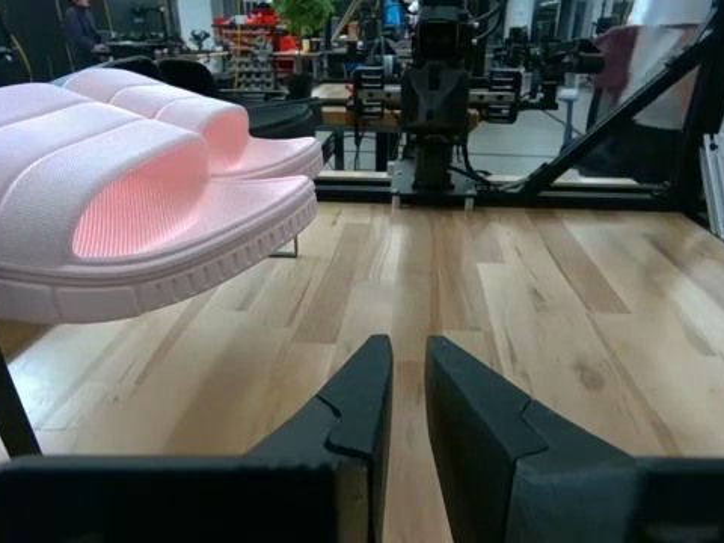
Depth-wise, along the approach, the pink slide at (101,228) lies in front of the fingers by 5 centimeters.
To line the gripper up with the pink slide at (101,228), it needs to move 10 centimeters to the left.
